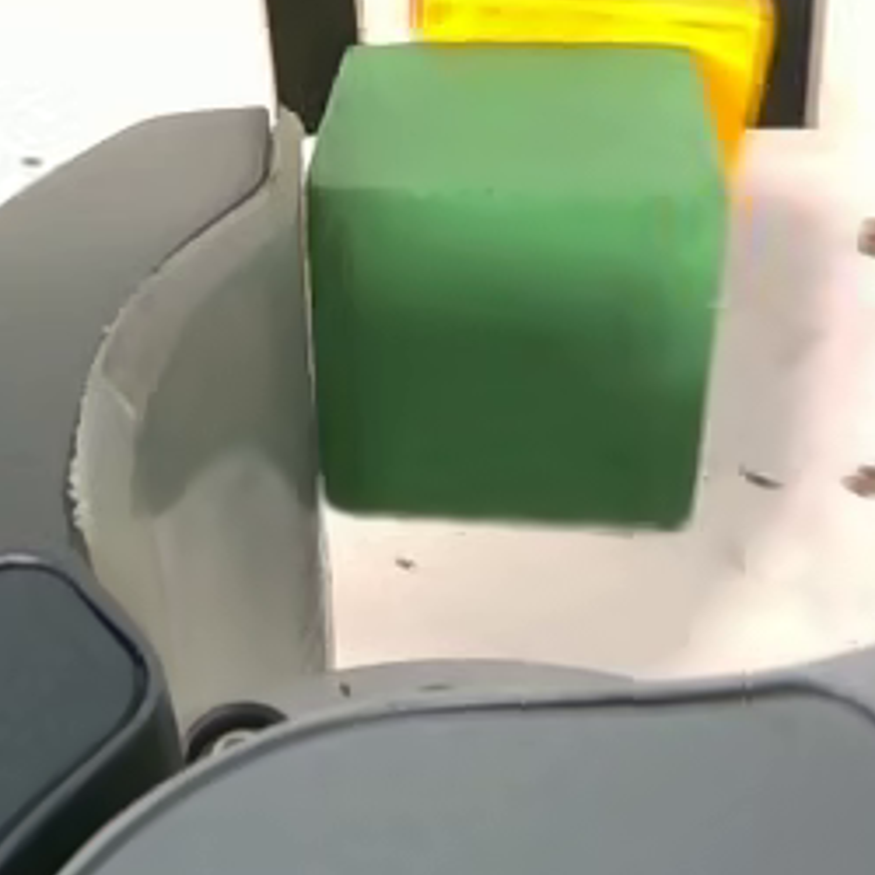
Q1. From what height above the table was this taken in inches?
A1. 9.2 inches

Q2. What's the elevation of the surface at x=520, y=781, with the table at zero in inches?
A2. 7.7 inches

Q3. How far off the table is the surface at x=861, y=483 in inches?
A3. 0.0 inches

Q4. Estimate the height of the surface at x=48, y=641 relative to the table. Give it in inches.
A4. 7.4 inches

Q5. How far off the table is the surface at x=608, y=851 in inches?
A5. 7.8 inches

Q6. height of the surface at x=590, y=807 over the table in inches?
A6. 7.7 inches

